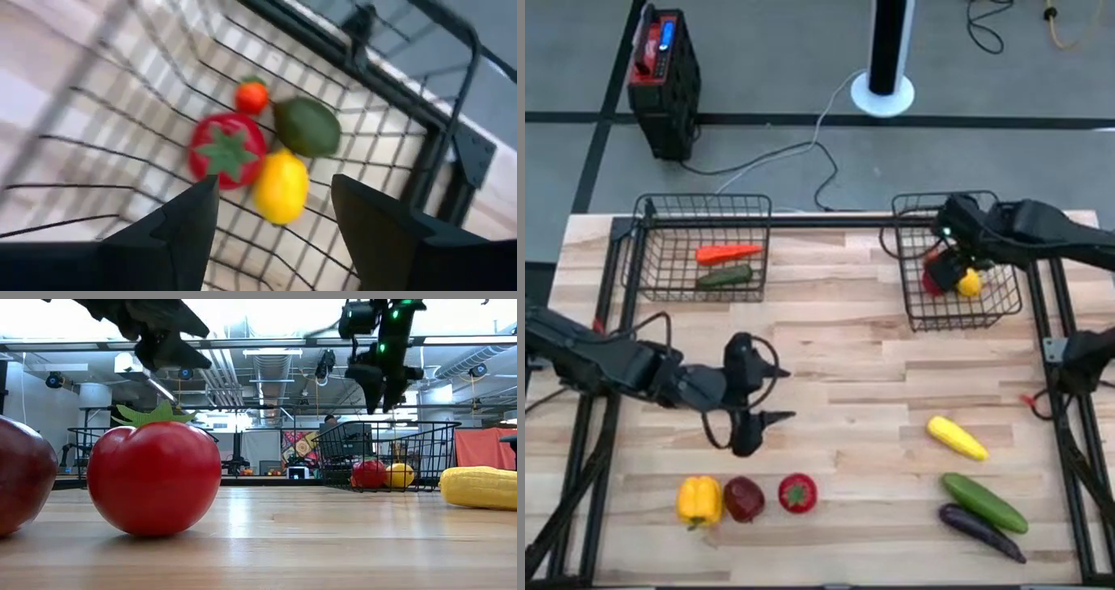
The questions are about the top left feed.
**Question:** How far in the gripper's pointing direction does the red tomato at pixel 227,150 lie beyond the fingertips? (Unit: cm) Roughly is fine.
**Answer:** approx. 9 cm

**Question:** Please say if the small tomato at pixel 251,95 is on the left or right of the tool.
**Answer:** left

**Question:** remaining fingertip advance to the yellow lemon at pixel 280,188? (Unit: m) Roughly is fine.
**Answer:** approx. 0.10 m

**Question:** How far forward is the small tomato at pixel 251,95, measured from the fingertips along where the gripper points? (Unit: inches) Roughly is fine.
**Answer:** approx. 6 in

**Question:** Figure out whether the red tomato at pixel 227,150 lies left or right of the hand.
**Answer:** left

